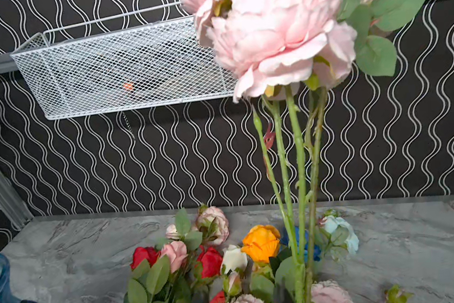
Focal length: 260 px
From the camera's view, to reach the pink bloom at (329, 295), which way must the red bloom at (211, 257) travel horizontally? Right
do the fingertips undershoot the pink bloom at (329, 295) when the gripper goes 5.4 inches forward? Yes
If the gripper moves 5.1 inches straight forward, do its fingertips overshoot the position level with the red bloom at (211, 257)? No
